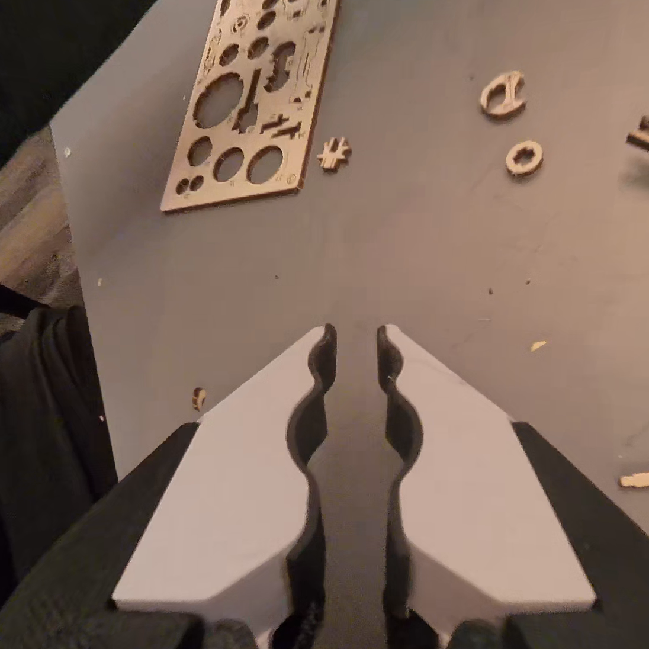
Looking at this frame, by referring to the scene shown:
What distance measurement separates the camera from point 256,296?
218 millimetres

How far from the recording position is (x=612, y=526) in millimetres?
68

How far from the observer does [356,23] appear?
0.249m

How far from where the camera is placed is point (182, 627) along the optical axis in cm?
5.7

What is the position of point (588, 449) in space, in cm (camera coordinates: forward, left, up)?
(12.9, -7.7, -3.7)

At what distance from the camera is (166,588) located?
62 millimetres

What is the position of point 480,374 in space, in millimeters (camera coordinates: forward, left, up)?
(153, -52, -18)

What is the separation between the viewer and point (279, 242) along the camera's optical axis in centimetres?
22.3

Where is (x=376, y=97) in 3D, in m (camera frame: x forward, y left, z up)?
(0.224, -0.025, 0.099)

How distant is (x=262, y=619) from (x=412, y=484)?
0.031 meters

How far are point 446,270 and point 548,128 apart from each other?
62 mm

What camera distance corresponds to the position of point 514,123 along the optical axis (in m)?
0.182

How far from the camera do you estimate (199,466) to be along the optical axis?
83 millimetres

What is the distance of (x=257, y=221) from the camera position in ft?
0.771
